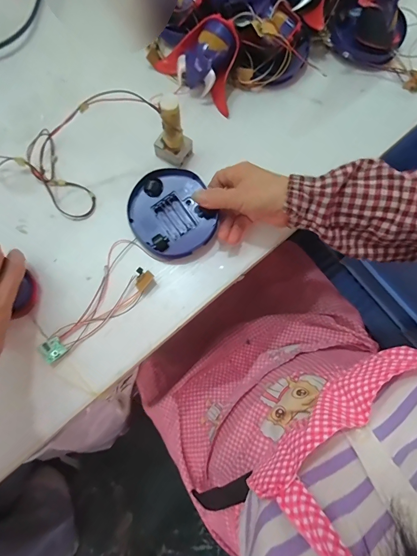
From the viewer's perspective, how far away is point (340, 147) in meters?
0.51

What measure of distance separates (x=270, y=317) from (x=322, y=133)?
1.029 ft

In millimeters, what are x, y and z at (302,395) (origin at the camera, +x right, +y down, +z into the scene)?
(106, 133, 370)

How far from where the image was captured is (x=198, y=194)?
0.39 m

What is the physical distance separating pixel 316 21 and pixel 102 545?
1271 mm

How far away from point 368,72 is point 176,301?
44.2 cm

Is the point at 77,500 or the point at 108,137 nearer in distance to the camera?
the point at 108,137

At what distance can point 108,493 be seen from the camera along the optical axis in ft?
3.20

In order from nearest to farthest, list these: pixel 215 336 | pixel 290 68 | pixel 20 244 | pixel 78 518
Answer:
pixel 20 244 → pixel 290 68 → pixel 215 336 → pixel 78 518

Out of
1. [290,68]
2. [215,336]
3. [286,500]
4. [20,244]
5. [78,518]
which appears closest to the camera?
[286,500]

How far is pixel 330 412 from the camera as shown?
0.26 m

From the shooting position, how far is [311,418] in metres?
0.26

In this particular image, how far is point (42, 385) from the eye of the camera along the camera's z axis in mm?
364

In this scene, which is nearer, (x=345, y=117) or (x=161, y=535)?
(x=345, y=117)

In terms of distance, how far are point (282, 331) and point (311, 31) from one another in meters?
0.46

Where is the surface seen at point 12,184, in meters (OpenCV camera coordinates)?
(-0.258, -0.123, 0.431)

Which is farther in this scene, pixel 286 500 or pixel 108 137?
pixel 108 137

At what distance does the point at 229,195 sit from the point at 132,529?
1.03m

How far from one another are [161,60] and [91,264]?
31.5 centimetres

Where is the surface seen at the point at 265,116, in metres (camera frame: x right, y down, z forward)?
(0.087, -0.246, 0.498)

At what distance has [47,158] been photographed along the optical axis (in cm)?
43.7

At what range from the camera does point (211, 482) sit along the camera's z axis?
44.3 centimetres

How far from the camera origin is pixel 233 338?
1.936 feet
